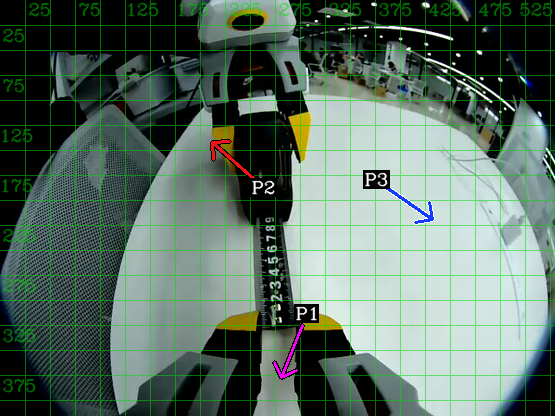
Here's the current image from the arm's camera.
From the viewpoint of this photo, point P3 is 171 mm away.
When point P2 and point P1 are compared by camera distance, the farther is point P2.
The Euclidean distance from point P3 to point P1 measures 233 mm.
